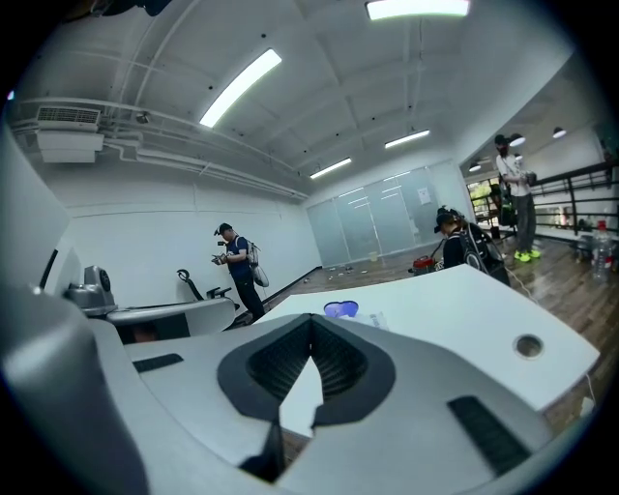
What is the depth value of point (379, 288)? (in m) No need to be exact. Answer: 0.6 m
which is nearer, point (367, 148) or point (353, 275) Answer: point (353, 275)
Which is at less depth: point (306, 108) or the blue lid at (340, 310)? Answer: the blue lid at (340, 310)
